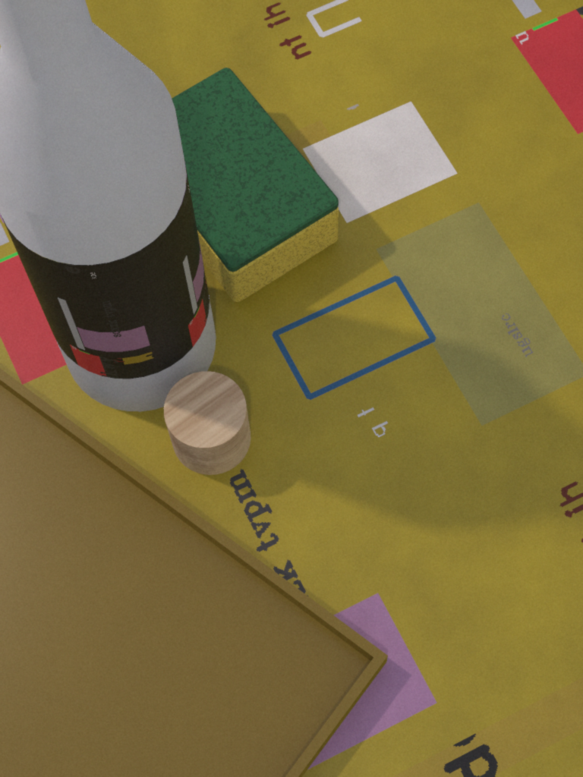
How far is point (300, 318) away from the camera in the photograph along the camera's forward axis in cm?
67.7

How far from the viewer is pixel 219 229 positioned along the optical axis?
2.143ft

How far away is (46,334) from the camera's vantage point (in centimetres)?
67.7

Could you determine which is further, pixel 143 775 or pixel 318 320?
pixel 318 320

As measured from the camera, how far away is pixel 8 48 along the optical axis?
1.444 ft

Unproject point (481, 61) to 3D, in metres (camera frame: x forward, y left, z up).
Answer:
(0.736, -0.104, 0.179)

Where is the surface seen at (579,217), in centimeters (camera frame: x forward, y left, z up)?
(69.6, -14.9, 8.8)

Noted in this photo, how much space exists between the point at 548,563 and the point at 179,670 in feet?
0.579

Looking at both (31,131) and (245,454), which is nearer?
(31,131)

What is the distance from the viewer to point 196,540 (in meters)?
0.629

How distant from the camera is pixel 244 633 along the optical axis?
0.611 meters

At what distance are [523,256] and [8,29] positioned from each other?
1.100 feet

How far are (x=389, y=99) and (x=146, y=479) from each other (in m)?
0.253

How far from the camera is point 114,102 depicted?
46.7 centimetres

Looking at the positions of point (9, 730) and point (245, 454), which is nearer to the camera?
point (9, 730)

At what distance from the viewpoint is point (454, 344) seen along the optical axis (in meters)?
0.669

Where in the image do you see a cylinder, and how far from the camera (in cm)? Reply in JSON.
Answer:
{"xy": [208, 423], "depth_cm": 61.6}

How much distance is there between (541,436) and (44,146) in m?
0.294
